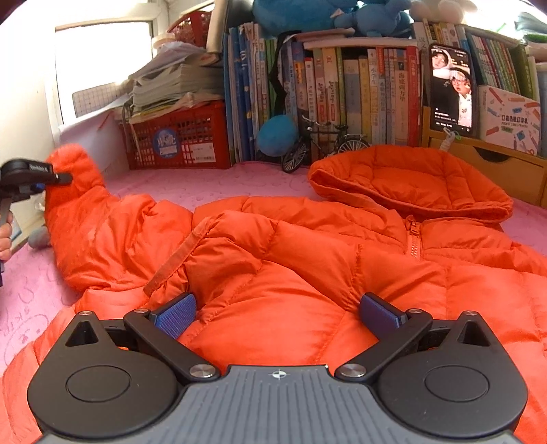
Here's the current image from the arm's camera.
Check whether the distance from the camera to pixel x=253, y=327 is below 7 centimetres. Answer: no
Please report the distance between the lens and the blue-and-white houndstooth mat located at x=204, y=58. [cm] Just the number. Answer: not in view
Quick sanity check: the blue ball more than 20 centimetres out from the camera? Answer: yes
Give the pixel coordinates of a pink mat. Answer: x=191, y=181
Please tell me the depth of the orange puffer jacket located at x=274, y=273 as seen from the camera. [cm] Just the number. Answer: 17
